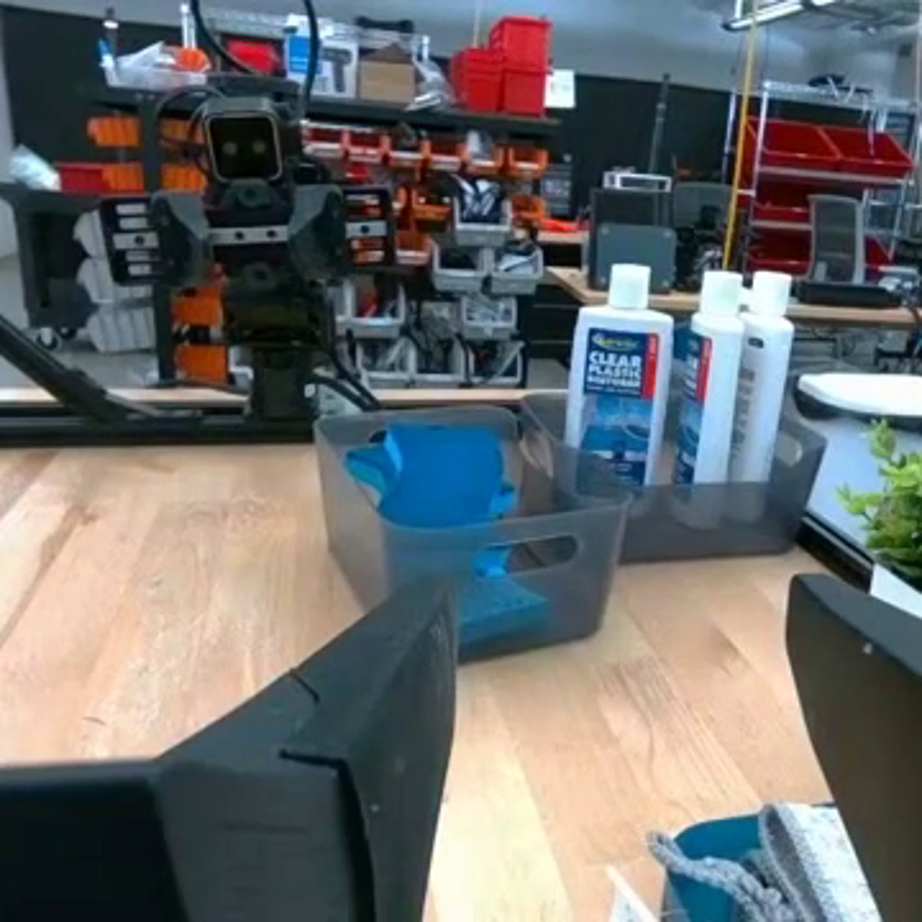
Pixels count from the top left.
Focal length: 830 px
Does the sponges at (431, 482) lie left or right of the jaws?

To grasp the sponges at (431, 482), the jaws have to slide left.

How far past the fingertips, in the pointing direction, is the sponges at (431, 482)? A rough figure will do.

The along-axis distance from the fingertips to the sponges at (431, 482) works out to 14 inches.

How distant is the sponge bin at (580, 577) from the gripper fingertips? A rough figure will do.

From the end effector fingertips to the sponge bin at (580, 577) it is 13 inches.

